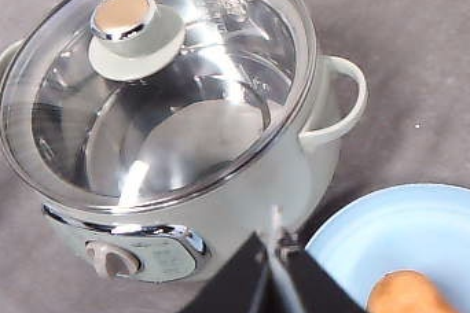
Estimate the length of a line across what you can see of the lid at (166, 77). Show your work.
Actual span ≈ 23.8 cm
Endpoints: (7, 157), (305, 8)
Span in pixels = √((305 − 7)² + (157 − 8)²) = 333 px
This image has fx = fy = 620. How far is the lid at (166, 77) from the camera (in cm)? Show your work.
Distance from the camera = focal length × actual span ÷ span in pixels = 620 × 23.8 ÷ 333 = 44.3 cm
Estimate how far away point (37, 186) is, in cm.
42.1
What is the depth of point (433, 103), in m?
0.55
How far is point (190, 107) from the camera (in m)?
0.58
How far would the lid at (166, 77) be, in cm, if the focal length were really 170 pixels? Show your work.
Distance from the camera = focal length × actual span ÷ span in pixels = 170 × 23.8 ÷ 333 = 12.2 cm
